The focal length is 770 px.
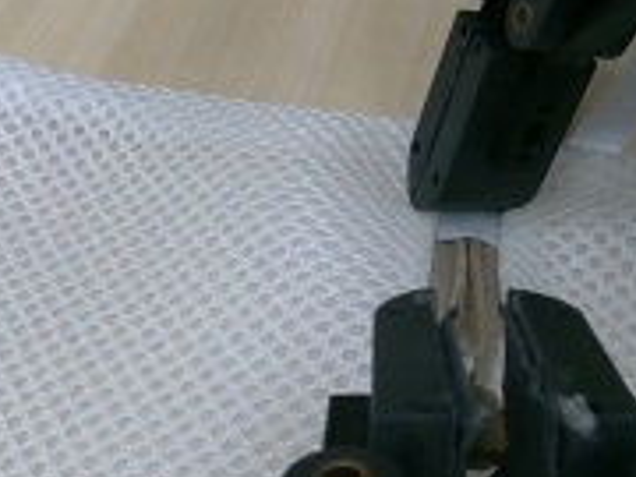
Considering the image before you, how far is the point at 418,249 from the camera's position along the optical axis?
15.7 cm

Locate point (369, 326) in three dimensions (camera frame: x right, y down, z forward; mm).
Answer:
(10, 17, 148)

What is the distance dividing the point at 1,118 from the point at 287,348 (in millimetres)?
93

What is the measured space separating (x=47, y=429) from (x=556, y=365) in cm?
10.6

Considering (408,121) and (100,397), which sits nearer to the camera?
(100,397)

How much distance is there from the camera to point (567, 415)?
0.230ft

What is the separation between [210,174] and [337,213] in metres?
0.03

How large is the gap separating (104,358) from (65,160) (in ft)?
0.17

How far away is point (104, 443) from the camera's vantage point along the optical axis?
0.478 feet

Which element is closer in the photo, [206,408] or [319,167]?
[206,408]

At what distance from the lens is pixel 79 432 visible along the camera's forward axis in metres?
0.15

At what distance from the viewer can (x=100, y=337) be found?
15.8 centimetres

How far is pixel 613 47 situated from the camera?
128mm

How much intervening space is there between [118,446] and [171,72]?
0.10m

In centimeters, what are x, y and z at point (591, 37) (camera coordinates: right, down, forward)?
(4.4, -3.2, 12.2)

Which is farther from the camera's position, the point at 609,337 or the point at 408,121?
the point at 408,121

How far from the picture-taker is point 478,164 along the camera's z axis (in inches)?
5.76

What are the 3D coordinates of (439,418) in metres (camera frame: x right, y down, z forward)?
(0.012, 0.017, 0.072)

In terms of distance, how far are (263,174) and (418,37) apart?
0.06 metres

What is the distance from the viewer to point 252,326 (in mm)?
154

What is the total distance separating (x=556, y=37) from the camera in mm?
123
